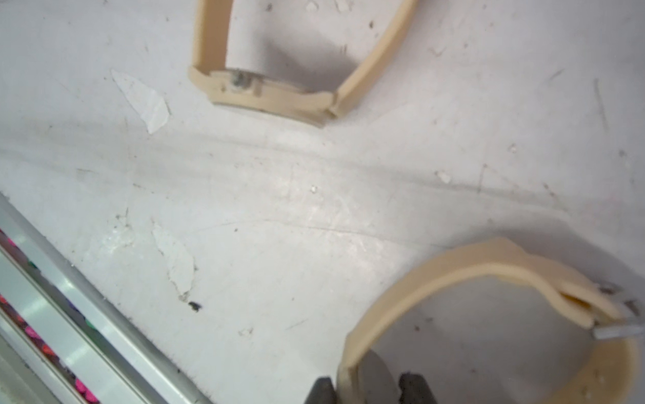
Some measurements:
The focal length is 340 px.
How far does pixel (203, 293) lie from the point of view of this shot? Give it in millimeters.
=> 138 millimetres.
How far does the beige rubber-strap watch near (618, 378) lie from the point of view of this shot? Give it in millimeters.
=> 75 millimetres.
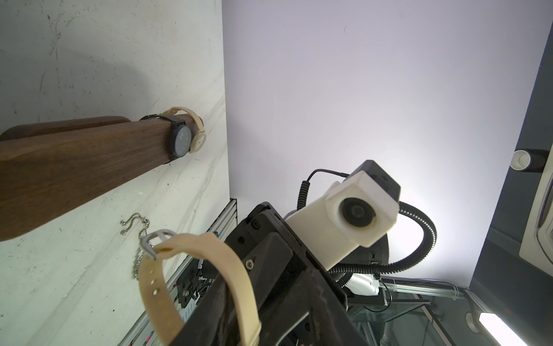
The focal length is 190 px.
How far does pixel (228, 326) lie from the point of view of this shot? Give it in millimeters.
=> 86 millimetres.
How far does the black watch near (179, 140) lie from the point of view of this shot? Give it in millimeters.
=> 246 millimetres.
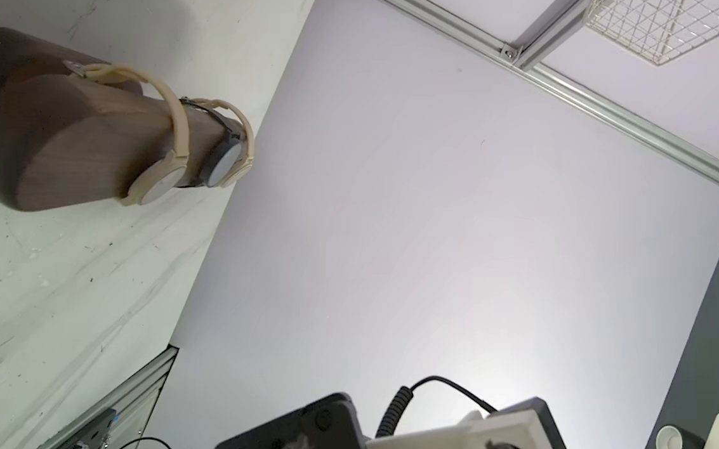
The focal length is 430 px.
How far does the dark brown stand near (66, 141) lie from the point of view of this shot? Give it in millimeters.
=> 166 millimetres.
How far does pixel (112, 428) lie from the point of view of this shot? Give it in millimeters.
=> 644 millimetres.
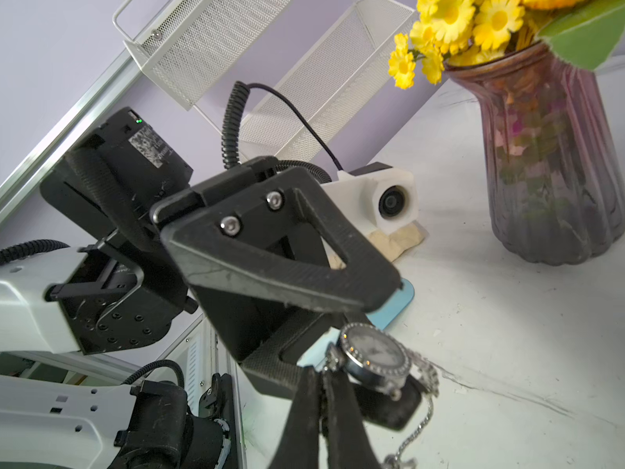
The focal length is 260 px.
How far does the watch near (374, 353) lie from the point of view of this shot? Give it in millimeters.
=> 86 millimetres.
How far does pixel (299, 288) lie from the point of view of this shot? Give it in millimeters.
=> 76 millimetres.
